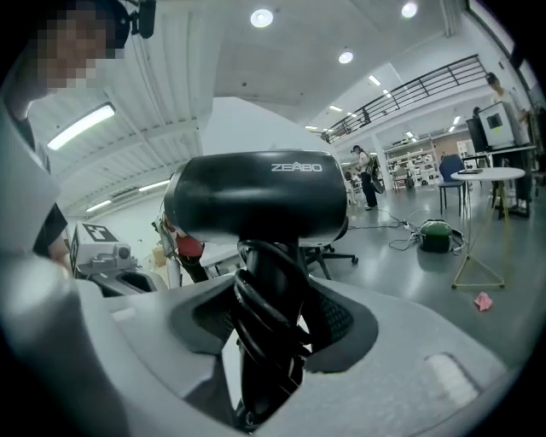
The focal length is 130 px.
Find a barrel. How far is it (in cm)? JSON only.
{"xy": [257, 197], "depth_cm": 8.3}
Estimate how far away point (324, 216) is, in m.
0.085
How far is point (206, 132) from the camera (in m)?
1.617
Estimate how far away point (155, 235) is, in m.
3.236
